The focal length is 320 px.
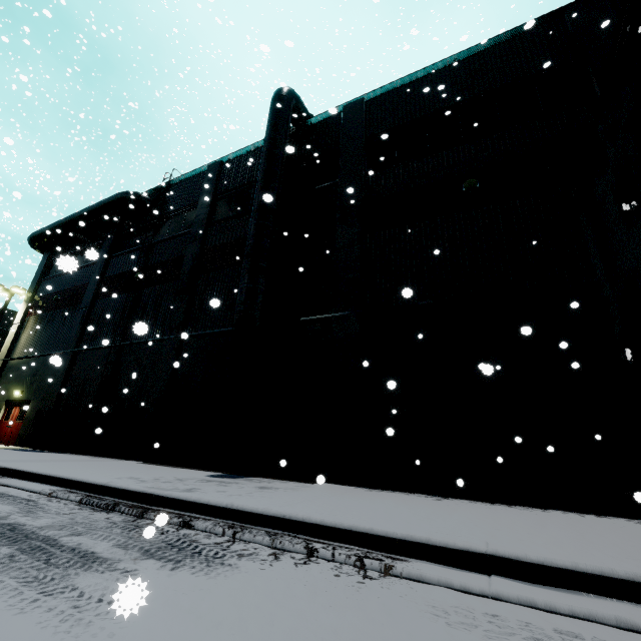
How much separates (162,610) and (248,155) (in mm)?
17808

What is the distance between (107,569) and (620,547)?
5.51 meters

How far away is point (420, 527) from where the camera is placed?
159 inches

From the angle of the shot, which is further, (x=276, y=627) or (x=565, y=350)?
(x=565, y=350)

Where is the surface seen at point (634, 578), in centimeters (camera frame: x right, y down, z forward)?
(266, 218, 271)

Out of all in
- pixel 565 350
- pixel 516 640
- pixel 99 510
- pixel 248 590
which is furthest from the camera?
pixel 565 350

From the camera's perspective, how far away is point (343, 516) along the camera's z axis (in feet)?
14.6

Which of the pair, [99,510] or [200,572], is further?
[99,510]

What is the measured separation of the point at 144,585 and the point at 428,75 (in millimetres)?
16428

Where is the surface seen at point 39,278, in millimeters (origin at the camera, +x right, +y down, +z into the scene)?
(-19846, -2936, 22641)

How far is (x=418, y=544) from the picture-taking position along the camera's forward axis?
3.49 meters

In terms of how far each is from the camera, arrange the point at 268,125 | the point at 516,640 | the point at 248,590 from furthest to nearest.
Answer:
the point at 268,125 > the point at 248,590 > the point at 516,640

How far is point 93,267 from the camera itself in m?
19.8

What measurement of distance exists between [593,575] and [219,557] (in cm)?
352

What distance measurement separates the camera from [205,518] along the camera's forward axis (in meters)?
4.66

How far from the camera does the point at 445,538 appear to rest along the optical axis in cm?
347

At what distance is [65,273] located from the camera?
21.4m

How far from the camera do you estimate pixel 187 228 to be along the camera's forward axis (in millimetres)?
16797

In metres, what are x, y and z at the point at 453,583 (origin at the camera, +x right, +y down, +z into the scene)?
(1.21, 2.41, 2.93)

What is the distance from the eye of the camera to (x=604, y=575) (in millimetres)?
2801

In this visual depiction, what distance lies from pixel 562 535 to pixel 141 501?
6.30 m

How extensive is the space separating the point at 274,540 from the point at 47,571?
7.02ft

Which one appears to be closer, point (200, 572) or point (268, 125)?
point (200, 572)
